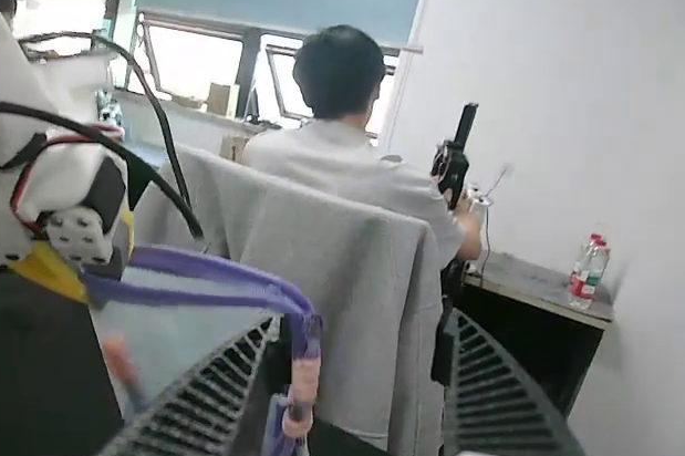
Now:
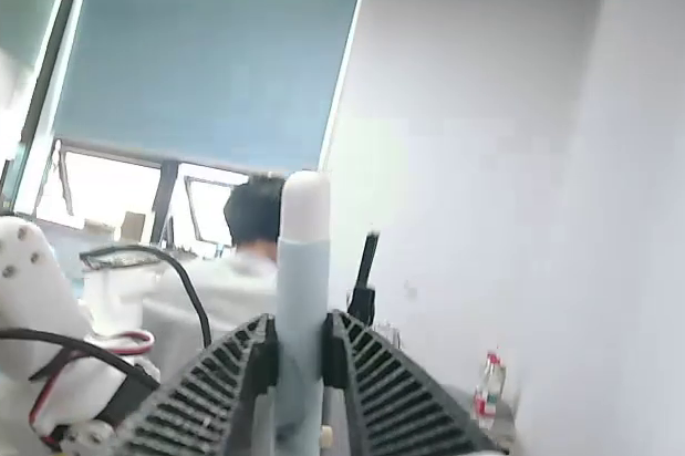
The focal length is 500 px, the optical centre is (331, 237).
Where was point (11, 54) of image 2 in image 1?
out of view
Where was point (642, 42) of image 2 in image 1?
out of view
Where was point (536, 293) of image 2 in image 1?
[656, 172]
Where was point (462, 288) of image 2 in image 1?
[567, 165]
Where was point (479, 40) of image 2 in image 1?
out of view
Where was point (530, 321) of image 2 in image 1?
[645, 203]
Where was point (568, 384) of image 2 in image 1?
[682, 271]
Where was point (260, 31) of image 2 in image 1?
out of view
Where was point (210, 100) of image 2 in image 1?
out of view
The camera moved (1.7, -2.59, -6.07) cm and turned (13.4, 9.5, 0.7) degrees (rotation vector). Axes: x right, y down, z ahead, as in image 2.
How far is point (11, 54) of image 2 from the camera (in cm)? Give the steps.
Match in image 1: out of view, so can't triangulate
Depth by eye: about 247.6 cm
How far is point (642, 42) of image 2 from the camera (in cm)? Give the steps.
Match in image 1: out of view, so can't triangulate
Depth by eye: about 160.8 cm
